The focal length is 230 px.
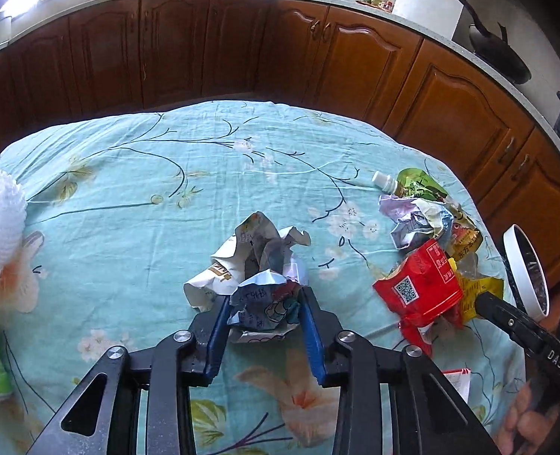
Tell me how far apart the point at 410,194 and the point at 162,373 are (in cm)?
25.2

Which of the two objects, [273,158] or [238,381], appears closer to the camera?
[238,381]

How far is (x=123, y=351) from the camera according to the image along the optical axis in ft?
0.200

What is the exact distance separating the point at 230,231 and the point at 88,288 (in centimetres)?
10.8

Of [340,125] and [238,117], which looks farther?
[340,125]

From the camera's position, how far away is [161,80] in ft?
3.059

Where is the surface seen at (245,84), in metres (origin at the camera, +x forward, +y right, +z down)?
(1.257, -0.206, -0.917)

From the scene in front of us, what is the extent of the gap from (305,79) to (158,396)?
1231 mm

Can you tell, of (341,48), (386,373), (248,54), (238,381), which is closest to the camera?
(386,373)

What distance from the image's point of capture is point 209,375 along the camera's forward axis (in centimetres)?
6.3

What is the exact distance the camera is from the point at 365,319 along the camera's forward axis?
0.141m

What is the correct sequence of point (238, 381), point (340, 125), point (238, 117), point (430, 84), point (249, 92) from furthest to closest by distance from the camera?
point (249, 92) > point (430, 84) > point (340, 125) > point (238, 117) > point (238, 381)

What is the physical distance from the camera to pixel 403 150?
1.053 ft

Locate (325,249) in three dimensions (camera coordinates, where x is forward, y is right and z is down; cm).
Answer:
(16.9, 3.4, 1.6)

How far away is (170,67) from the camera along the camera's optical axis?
35.58 inches

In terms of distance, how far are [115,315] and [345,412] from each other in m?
0.129

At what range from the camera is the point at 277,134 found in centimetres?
25.2

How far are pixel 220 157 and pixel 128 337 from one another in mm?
168

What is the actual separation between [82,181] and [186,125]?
13.0 cm

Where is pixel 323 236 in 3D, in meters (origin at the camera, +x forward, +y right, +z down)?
(0.176, 0.033, 0.007)

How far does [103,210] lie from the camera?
141mm

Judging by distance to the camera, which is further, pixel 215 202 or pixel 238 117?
pixel 238 117

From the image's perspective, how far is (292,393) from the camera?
0.103 m
